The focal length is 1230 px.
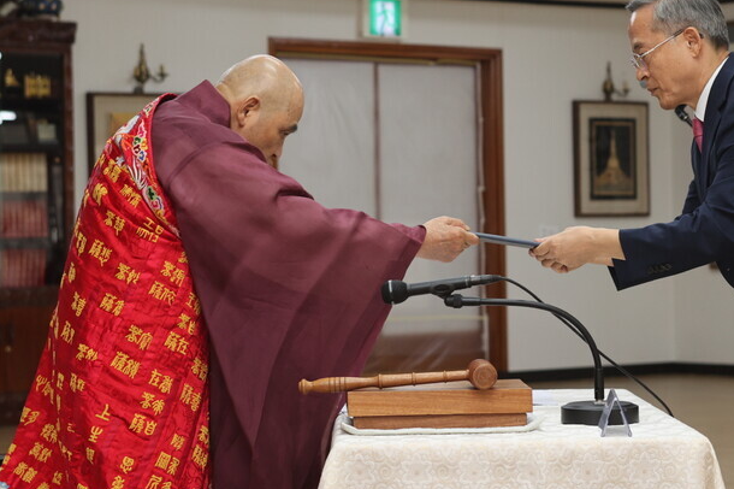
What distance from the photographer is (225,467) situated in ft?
8.32

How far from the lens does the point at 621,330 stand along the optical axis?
926 centimetres

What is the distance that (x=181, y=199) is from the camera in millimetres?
2439

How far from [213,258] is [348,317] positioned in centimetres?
29

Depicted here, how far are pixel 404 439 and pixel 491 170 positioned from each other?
697 cm

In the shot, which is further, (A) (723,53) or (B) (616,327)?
(B) (616,327)

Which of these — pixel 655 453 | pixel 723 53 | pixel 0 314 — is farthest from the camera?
pixel 0 314

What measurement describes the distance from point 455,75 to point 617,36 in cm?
139

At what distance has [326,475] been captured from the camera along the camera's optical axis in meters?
1.99

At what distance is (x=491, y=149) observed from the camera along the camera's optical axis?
888cm

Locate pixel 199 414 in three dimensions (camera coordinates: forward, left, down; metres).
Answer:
(2.53, 0.34, 0.34)

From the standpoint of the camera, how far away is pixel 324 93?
27.8 ft

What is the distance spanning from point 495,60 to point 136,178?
6.62 metres

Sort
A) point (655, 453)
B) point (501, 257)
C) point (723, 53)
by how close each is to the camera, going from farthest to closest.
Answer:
1. point (501, 257)
2. point (723, 53)
3. point (655, 453)

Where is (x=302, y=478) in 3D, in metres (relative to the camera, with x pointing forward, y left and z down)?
(2.55, 0.13, 0.48)

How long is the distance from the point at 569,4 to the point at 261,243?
715cm

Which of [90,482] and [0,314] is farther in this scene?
[0,314]

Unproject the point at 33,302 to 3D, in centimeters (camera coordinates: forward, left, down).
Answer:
(733, 194, 34)

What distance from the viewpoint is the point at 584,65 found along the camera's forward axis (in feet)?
30.1

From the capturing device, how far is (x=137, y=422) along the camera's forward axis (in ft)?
8.10

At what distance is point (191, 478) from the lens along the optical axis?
2.51 m

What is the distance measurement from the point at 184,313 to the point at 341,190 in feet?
19.7
